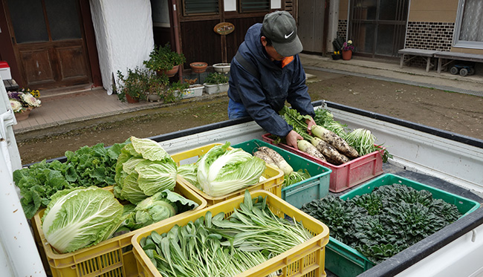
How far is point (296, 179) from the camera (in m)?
3.176
